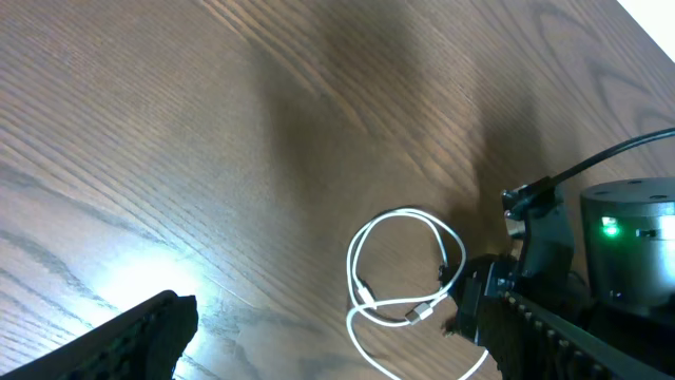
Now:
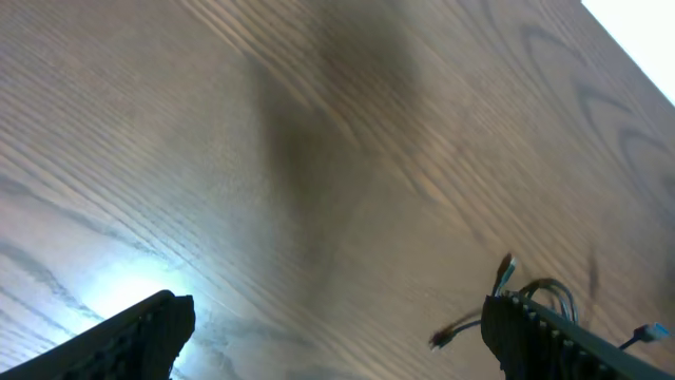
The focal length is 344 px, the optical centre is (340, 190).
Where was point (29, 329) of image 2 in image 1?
[45, 319]
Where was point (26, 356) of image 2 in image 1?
[43, 345]
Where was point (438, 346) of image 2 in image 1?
[450, 332]
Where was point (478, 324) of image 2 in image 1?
hidden
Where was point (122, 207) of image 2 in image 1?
[131, 197]
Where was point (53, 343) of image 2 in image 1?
[67, 332]
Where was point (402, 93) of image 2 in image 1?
[409, 76]
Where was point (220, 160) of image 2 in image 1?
[227, 149]
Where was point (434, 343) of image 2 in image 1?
[446, 329]
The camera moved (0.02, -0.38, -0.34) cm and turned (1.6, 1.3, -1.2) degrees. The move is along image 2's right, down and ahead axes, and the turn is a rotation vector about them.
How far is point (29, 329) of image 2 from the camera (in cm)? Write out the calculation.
In image 1: (45, 319)
Lens distortion: small
Corrected for the turn = (45, 319) rotated by (-1.6, -1.3, 1.2) degrees = (25, 326)
Parallax in x = 25 - 29 = -4 px, too small to triangulate
Depth by eye ~ 25.9 cm
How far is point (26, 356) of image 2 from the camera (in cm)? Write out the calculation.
In image 1: (43, 345)
Lens distortion: small
Corrected for the turn = (43, 345) rotated by (-1.6, -1.3, 1.2) degrees = (22, 353)
Parallax in x = 22 - 26 = -4 px, too small to triangulate
Depth by eye ~ 25.8 cm
